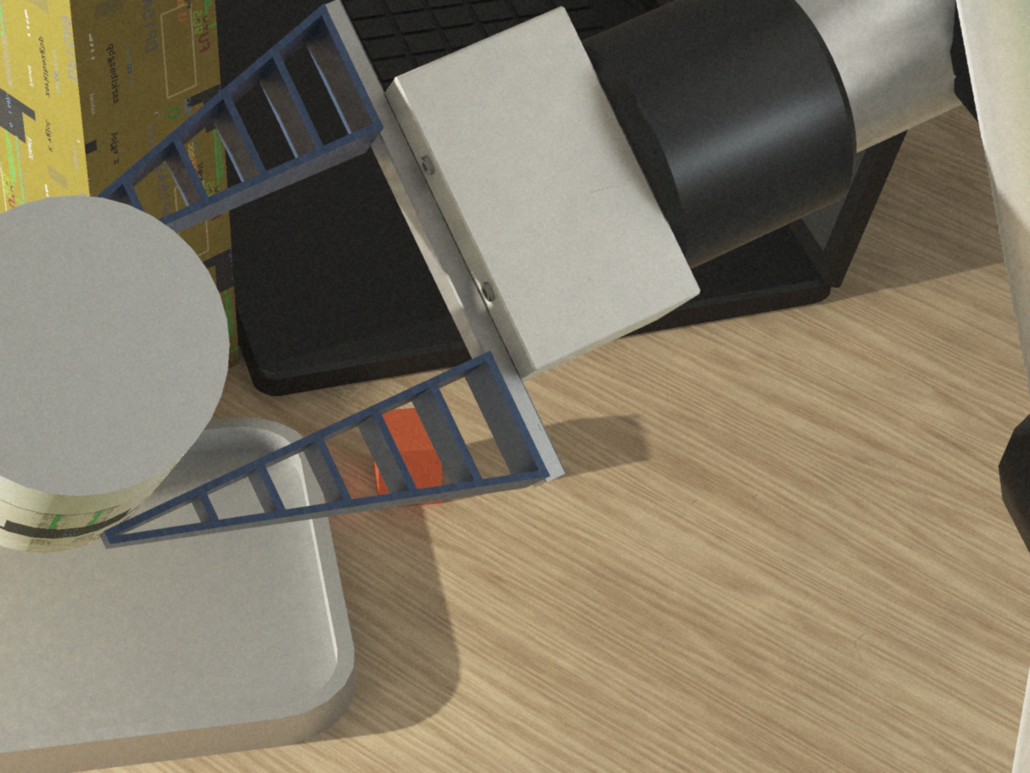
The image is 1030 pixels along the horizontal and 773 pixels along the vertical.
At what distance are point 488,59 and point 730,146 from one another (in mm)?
62

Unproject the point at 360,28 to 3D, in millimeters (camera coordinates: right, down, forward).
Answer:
(-72, -166, 1278)

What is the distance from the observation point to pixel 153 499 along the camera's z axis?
1.025 meters

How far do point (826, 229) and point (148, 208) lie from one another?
0.930 ft

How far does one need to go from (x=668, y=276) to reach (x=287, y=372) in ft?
1.388

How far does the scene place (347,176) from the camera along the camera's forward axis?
3.876ft

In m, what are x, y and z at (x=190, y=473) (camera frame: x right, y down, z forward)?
(-0.122, 0.033, 1.037)

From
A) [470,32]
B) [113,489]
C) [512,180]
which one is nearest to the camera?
[113,489]

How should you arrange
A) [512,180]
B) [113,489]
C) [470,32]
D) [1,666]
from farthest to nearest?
[470,32], [1,666], [512,180], [113,489]

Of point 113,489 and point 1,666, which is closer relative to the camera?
point 113,489

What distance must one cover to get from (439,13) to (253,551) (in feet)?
1.235

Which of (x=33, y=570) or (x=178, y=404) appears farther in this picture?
(x=33, y=570)

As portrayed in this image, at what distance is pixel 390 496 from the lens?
25.86 inches

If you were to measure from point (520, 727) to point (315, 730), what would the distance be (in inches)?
2.75

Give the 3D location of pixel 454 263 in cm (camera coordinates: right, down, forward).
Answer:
(-1.5, -3.0, 67.3)

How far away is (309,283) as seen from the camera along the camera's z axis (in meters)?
1.119

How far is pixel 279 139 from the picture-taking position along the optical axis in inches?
47.40

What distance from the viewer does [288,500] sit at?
3.362ft

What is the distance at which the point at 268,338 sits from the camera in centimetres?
108.9

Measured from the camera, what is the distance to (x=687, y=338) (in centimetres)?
111.1

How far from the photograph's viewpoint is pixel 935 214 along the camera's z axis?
1184 mm

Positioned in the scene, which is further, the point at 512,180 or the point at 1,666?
the point at 1,666

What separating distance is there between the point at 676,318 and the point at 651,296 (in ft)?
1.460
